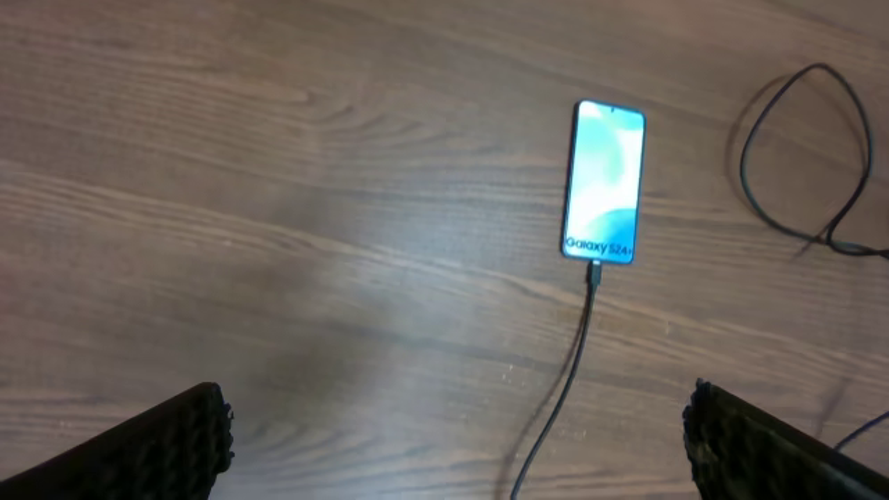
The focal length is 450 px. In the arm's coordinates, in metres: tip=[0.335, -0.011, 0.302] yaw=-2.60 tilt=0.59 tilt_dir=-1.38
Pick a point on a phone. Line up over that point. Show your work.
Phone: at (603, 192)
Where the gripper would land: (366, 319)
Offset right in the picture ≈ 0.226 m
Offset up in the picture ≈ 0.123 m
Picture right, in the arm's axes = (cos(yaw), sin(yaw)) = (cos(-2.60), sin(-2.60)) = (-0.857, -0.516)
Picture up, in the arm's axes = (-sin(yaw), cos(yaw)) = (0.516, -0.857)
Move = offset right × picture right + offset up × picture up = 0.226 × (-0.857, -0.516) + 0.123 × (0.516, -0.857) = (-0.130, -0.222) m
New position = tip + move = (0.335, -0.011) + (-0.130, -0.222) = (0.205, -0.233) m
Length of the move = √((-0.130)² + (-0.222)²) = 0.257 m
Lined up before moving (within 0.02 m)? 0.257 ≥ 0.02, so no
